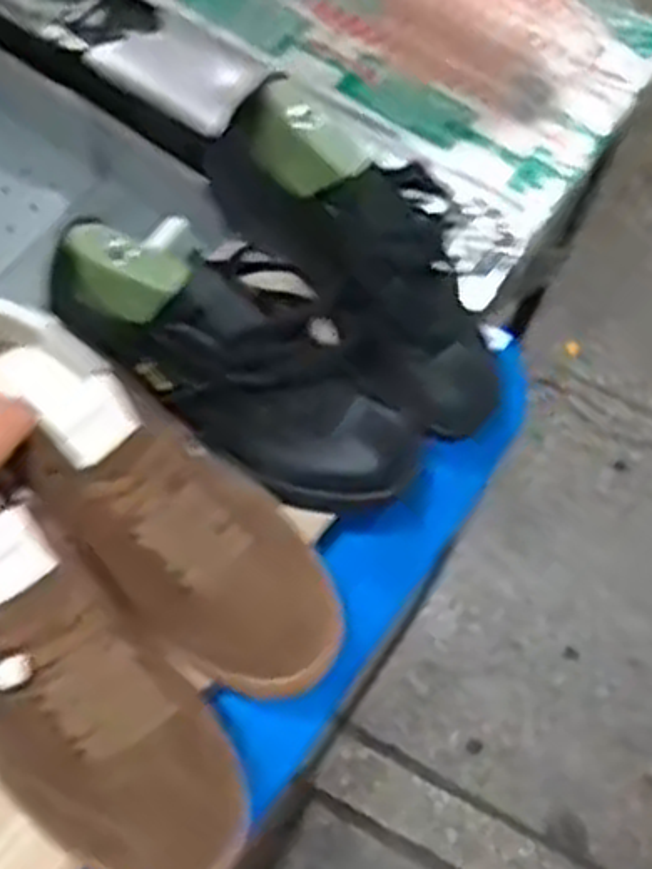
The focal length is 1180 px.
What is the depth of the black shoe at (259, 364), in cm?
65.4
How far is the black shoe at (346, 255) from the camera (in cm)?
67.9
